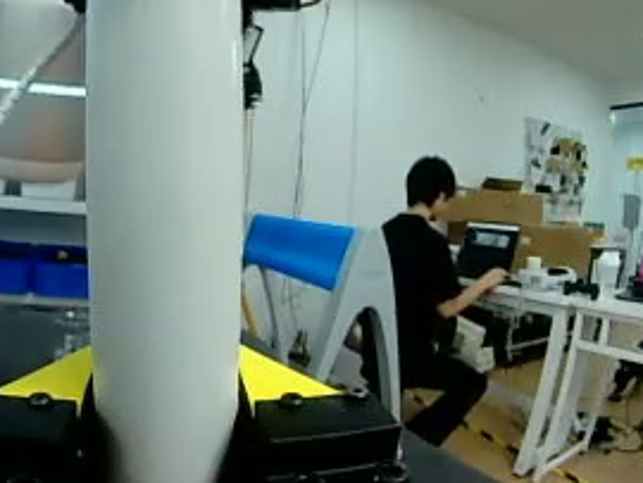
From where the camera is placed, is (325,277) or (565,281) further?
(565,281)

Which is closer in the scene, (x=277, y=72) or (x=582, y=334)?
(x=582, y=334)

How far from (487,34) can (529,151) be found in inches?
44.26

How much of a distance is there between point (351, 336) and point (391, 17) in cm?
227.1

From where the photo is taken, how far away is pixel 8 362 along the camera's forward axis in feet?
2.148

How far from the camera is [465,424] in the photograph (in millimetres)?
2409

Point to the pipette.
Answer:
(165,139)

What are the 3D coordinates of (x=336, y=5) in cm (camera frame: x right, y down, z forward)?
(17.5, -158.6, 320.3)

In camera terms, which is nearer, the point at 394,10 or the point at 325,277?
the point at 325,277

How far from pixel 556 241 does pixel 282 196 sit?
6.743 ft

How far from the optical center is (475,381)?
2.098 metres

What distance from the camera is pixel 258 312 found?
3052 millimetres

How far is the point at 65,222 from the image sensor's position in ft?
7.979

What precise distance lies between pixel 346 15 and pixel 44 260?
8.283ft

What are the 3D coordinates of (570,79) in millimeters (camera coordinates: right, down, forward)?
(2860, -1586, 4879)

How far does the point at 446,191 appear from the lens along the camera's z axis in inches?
88.19

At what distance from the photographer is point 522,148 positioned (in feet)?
14.361

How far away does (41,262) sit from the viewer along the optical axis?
6.246 ft
